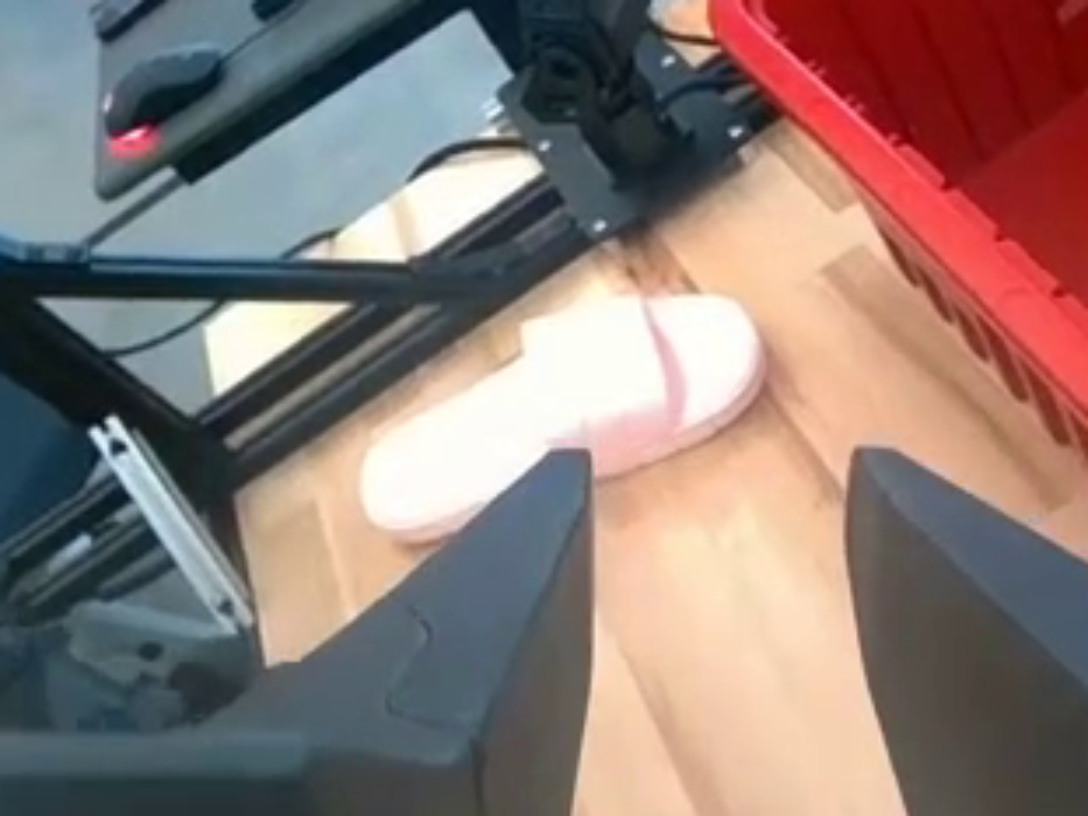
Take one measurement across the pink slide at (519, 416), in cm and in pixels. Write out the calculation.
True size ≈ 24.5 cm
Opposite edges: (366, 470), (756, 334)
Apparent size = √((756 − 366)² + (470 − 334)²) = 413 px
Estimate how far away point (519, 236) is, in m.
0.771
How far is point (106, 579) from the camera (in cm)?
76.2
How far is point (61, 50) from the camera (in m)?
3.639
